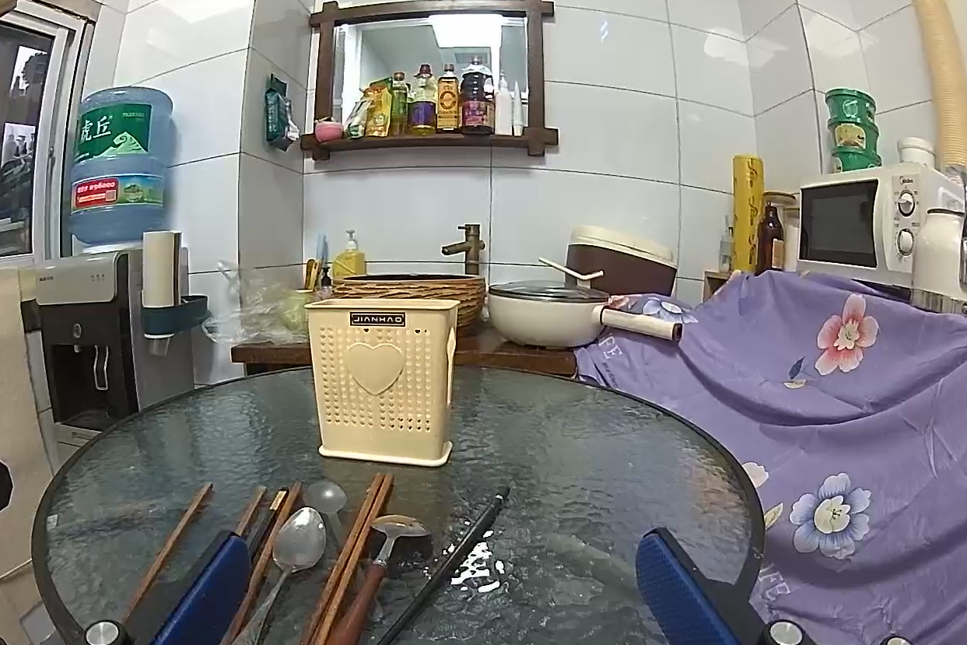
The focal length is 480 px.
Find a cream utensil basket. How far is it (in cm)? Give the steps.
Location: (383, 356)
Opposite edges: (377, 460), (383, 299)
Apparent size = √((383 − 377)² + (460 − 299)²) = 161 px
Real size ≈ 16.2 cm
Depth = focal length × real size / apparent size = 480 × 16.2 / 161 = 48.3 cm
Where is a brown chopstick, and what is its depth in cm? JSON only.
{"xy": [334, 573], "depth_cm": 28.8}
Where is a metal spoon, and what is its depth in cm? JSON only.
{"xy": [300, 538], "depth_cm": 31.4}
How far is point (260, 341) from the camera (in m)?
1.11
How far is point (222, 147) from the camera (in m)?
1.01
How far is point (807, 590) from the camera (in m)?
0.50
